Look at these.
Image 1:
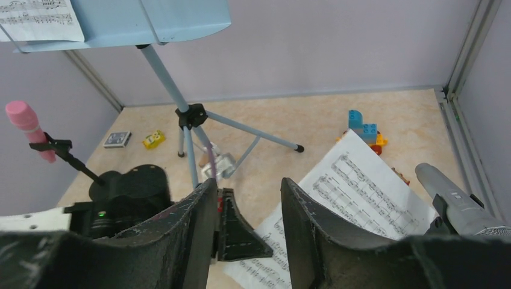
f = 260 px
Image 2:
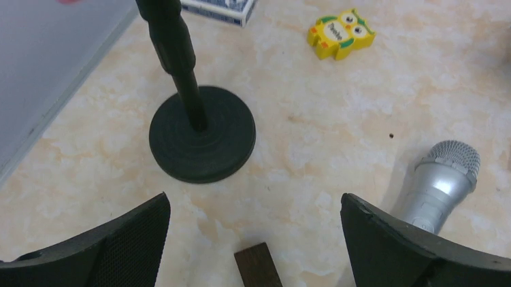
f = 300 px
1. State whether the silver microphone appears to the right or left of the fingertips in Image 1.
right
